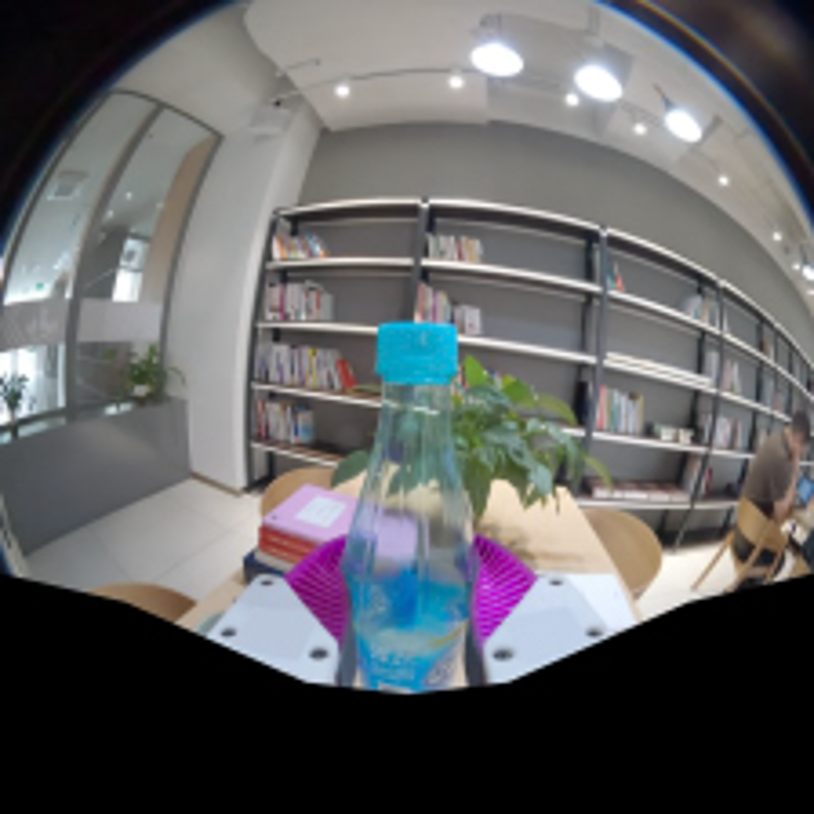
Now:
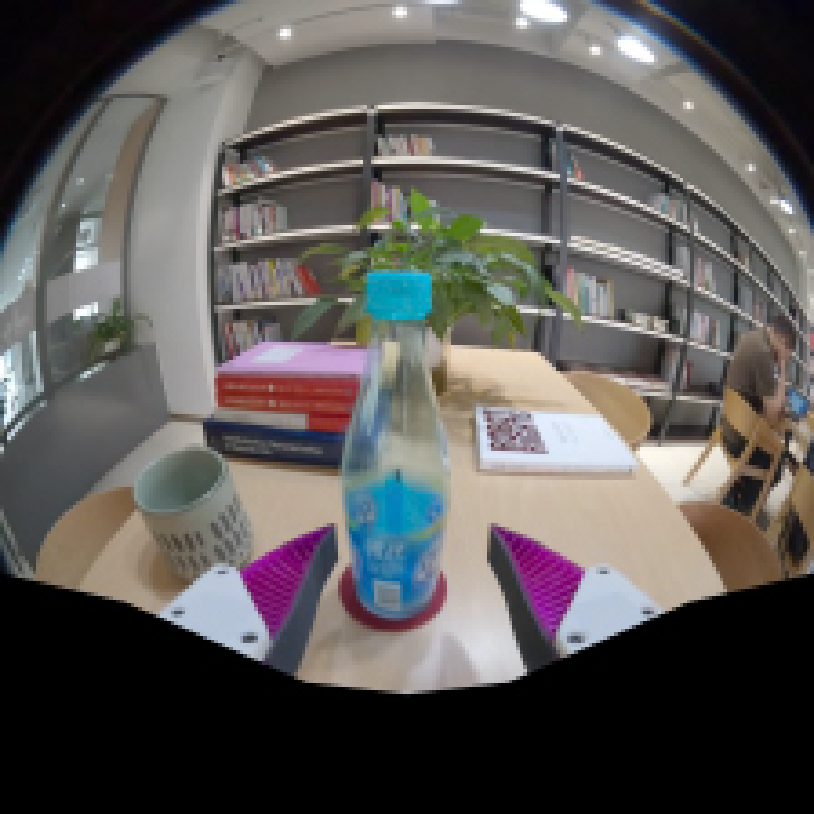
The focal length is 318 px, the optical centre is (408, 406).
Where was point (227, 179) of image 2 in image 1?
[276, 252]
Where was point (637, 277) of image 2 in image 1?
[667, 389]
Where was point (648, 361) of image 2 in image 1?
[670, 472]
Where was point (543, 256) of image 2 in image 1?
[578, 372]
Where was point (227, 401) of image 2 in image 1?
[270, 550]
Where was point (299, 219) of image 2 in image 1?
[344, 312]
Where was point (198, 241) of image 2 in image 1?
[242, 312]
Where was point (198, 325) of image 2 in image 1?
[232, 397]
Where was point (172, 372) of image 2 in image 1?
[199, 434]
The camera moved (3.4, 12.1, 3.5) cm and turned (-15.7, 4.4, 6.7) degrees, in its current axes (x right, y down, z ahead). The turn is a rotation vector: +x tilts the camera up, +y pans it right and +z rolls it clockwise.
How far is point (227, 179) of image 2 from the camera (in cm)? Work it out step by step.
Same point in image 1: (276, 252)
Lens distortion: too large to triangulate
Depth by eye ≈ 143.8 cm
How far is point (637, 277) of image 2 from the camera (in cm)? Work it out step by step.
Same point in image 1: (667, 389)
Lens distortion: too large to triangulate
Depth by eye ≈ 165.7 cm
